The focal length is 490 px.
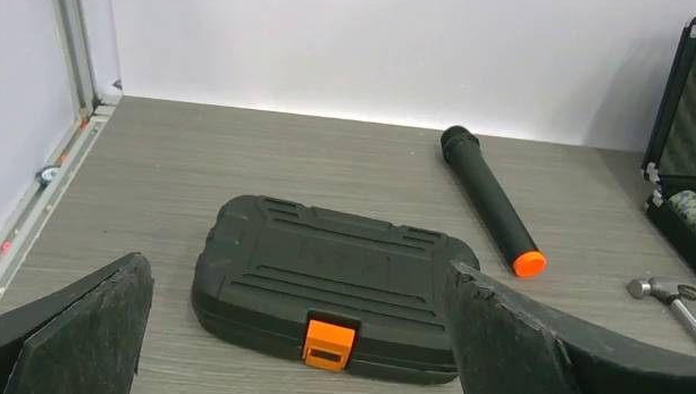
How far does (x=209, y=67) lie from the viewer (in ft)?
2.321

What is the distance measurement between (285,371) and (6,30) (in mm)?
460

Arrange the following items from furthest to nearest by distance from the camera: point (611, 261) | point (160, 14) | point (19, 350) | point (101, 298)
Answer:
1. point (160, 14)
2. point (611, 261)
3. point (101, 298)
4. point (19, 350)

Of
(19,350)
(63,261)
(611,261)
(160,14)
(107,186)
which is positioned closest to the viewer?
(19,350)

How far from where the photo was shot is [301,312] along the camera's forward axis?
38.1 centimetres

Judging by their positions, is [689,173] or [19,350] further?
[689,173]

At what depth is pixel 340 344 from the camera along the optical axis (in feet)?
1.251

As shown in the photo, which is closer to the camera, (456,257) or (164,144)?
(456,257)

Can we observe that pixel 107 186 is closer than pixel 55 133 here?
Yes

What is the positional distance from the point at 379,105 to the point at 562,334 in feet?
2.259

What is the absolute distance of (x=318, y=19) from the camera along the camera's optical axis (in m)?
0.674

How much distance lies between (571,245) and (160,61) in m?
0.603

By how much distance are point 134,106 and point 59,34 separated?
0.129 metres

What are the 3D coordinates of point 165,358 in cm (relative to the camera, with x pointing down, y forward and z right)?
(13.6, 39.8, -15.5)

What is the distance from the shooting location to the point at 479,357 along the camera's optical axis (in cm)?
11.8

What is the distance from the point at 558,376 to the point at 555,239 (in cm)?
56.8

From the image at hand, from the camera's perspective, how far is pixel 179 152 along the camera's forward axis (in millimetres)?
618

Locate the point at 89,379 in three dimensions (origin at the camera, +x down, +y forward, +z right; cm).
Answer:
(3.9, 9.9, -5.6)

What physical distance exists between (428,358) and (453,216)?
25.0cm

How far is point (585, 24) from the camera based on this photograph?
0.702 metres

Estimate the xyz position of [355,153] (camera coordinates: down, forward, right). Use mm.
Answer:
(-59, 680, 10)

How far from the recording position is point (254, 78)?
0.720m

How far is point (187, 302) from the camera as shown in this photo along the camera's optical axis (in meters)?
0.446
